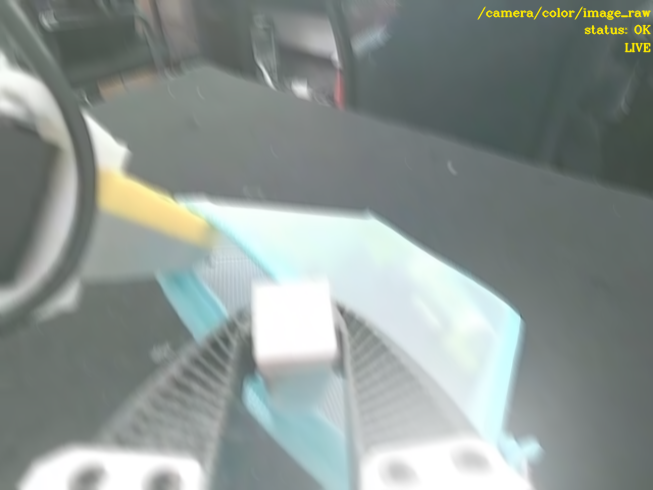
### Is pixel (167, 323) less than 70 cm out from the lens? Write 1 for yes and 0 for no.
1

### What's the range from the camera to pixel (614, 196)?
Close to 37.7 cm.

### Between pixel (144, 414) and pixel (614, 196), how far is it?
It comes to 39.9 cm.

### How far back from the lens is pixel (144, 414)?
Pixel (144, 414) sits about 8.7 cm away.

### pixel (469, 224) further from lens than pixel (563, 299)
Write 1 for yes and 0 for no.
1

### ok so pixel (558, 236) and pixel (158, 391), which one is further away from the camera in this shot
I'd go with pixel (558, 236).

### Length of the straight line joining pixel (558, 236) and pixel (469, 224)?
Around 6.4 cm, point to point.

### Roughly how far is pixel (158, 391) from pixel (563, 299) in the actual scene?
Around 27.7 cm.

